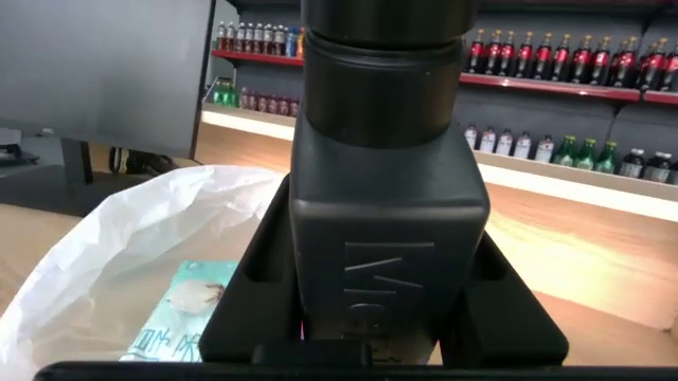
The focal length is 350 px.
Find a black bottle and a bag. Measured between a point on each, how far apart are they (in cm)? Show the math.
Black bottle: at (542, 65), depth ≈ 164.3 cm
Bag: at (184, 217), depth ≈ 28.6 cm
Offset in the image plane ≈ 127.4 cm
Depth offset = 164.3 − 28.6 = 135.7 cm
Distance = √(offset in the image plane² + depth offset²) = √(127.4² + 135.7²) = 186.1 cm
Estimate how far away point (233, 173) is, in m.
0.311
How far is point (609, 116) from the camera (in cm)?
165.6
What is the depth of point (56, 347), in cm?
20.2
